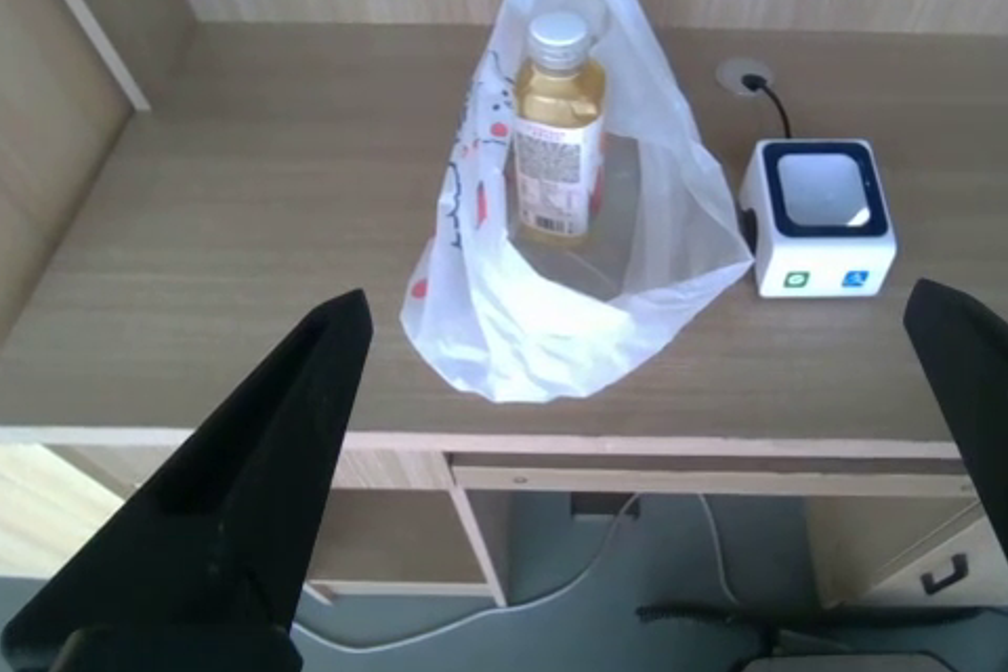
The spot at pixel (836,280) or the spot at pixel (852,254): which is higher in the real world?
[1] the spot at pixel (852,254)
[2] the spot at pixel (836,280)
[1] the spot at pixel (852,254)
